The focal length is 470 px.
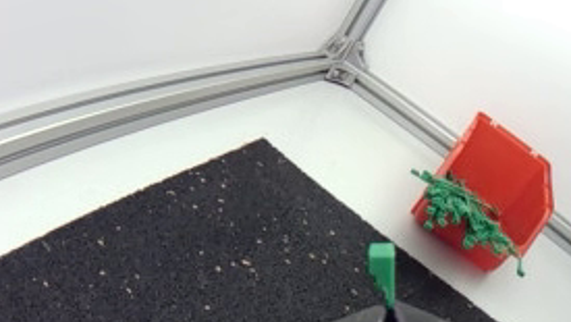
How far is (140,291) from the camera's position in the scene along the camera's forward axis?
325 millimetres

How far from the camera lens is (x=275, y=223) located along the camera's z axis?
1.480 feet

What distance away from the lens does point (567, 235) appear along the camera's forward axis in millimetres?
719

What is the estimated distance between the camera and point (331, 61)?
83.2cm

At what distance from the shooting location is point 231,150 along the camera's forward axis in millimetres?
543

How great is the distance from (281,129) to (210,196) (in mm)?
212

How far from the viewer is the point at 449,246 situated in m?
0.568

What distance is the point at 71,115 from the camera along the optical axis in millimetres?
411

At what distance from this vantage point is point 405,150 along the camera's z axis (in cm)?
75.5

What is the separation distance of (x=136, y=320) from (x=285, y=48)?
54.7cm

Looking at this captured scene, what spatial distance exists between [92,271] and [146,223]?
2.84 inches

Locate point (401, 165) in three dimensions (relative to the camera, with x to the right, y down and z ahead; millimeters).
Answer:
(177, 6, 706)

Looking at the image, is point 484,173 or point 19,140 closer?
point 19,140

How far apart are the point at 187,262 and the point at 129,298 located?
6.3cm

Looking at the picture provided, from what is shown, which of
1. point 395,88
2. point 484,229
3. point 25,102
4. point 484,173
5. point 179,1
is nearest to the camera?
point 25,102

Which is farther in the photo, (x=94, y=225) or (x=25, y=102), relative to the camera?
(x=25, y=102)

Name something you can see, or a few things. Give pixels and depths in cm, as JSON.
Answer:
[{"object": "red box", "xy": [495, 181], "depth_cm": 68.1}]

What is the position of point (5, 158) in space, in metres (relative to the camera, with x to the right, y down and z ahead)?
(-0.246, -0.006, 0.358)
